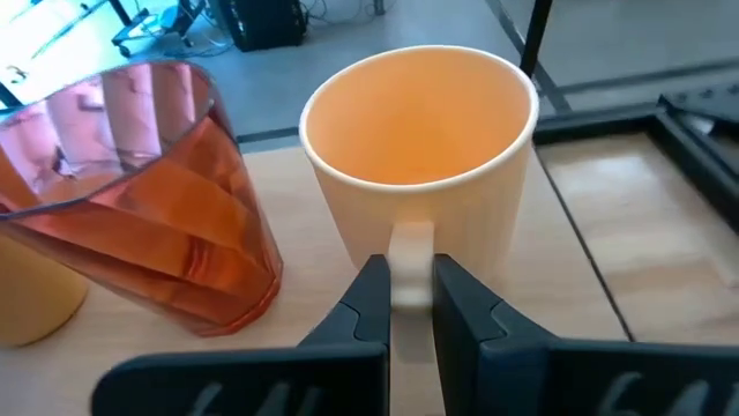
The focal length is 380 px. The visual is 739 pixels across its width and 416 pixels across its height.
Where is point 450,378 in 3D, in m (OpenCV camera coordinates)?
(0.016, 0.037, 0.081)

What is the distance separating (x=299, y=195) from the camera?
0.27 metres

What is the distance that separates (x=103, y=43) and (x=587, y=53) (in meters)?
3.54

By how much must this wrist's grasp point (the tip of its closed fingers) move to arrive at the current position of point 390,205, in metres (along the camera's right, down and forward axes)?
(-0.006, -0.020, 0.006)

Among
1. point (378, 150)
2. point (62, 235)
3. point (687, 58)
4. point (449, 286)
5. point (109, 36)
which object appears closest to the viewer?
point (449, 286)

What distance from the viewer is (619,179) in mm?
295

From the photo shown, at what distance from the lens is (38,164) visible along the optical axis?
15.7 cm

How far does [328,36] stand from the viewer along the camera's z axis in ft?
8.61

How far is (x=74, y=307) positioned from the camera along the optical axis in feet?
0.72

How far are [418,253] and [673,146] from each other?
0.30 meters

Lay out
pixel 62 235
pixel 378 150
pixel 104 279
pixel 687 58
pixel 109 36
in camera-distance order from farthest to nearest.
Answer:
pixel 109 36, pixel 687 58, pixel 378 150, pixel 104 279, pixel 62 235

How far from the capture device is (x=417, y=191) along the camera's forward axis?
0.363 ft

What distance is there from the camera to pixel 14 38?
10.268 ft

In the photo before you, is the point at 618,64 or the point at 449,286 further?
the point at 618,64

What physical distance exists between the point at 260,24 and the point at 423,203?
109.63 inches

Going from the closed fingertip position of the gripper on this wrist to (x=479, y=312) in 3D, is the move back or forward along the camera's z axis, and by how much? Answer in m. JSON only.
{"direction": "back", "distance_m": 0.037}

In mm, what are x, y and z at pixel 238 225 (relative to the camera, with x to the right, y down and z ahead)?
(-61, 7, 165)

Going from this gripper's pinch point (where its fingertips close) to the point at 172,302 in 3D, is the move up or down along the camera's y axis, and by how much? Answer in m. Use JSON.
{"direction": "down", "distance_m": 0.022}

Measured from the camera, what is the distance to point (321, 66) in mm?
2344

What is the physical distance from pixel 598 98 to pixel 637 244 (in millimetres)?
1899

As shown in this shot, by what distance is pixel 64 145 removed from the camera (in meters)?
0.16

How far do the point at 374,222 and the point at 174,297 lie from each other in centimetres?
10.0

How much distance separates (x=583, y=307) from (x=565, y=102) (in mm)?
1937

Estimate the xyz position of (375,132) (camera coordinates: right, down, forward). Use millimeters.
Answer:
(0, -37, 183)

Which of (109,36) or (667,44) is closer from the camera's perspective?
(667,44)

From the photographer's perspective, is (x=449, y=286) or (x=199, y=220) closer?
(x=449, y=286)

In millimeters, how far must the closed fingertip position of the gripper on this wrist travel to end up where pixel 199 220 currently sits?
86
